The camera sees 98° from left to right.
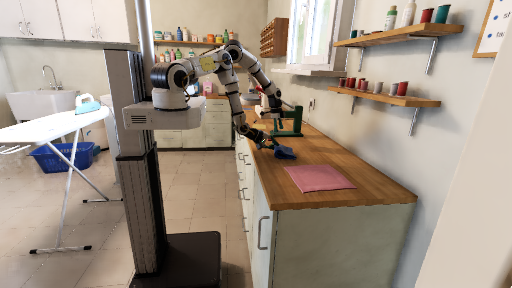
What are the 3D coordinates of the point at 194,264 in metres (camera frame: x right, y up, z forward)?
(-0.338, -0.663, 1.228)

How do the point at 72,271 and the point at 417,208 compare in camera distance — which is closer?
the point at 417,208

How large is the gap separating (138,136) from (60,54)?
11.756ft

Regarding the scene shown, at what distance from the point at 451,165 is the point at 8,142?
6.349ft

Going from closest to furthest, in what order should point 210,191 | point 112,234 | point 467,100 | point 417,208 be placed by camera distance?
point 467,100 → point 417,208 → point 112,234 → point 210,191

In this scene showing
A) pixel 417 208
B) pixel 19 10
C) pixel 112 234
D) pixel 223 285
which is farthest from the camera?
pixel 19 10

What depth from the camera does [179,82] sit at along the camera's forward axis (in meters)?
0.772

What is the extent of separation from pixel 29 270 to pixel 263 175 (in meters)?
1.710

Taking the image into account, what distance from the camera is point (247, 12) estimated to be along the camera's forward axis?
344.3 cm

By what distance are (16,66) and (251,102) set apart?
3.551 m

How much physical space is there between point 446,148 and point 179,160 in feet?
9.832

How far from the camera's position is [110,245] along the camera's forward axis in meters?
1.652

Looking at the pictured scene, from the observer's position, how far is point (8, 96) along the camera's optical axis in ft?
9.330

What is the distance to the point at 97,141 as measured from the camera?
10.933 ft

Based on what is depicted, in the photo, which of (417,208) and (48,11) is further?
(48,11)

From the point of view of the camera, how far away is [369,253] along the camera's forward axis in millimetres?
871

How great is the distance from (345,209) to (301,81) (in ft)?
4.818

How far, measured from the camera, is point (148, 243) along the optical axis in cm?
109.1

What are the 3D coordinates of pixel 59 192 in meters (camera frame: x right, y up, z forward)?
(-2.019, -0.498, 2.294)

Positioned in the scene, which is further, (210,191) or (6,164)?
(6,164)

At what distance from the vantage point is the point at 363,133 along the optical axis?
113.1 cm

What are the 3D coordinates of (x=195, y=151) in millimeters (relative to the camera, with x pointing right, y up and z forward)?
(-956, -119, 3529)

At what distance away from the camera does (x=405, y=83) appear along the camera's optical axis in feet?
2.571
